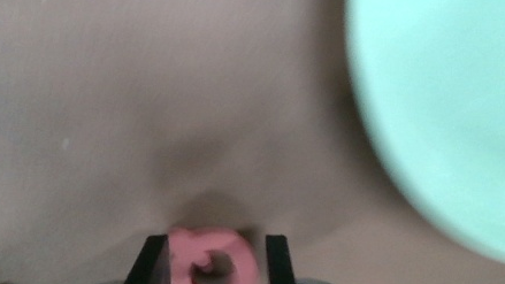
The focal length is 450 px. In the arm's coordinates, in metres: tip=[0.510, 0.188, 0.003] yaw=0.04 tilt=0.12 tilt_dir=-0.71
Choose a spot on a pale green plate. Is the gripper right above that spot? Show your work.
Pale green plate: pixel (479, 16)
Spot straight below the gripper: (215, 252)
Error right in the picture ≈ 0.099 m
Error up in the picture ≈ 0.086 m
Picture right, in the arm's axes = (cos(yaw), sin(yaw)) = (cos(0.04), sin(0.04)) = (0.999, 0.040)
Picture up, in the arm's axes = (-sin(yaw), cos(yaw)) = (-0.040, 0.999)
Move = error right × picture right + error up × picture up = 0.099 × (0.999, 0.040) + 0.086 × (-0.040, 0.999) = (0.095, 0.090) m
Target = tip + move = (0.510, 0.188) + (0.095, 0.090) = (0.605, 0.278) m
Distance to move = √(0.095² + 0.090²) = 0.131 m
Lined up (within 0.02 m)? 0.131 ≥ 0.02, so no
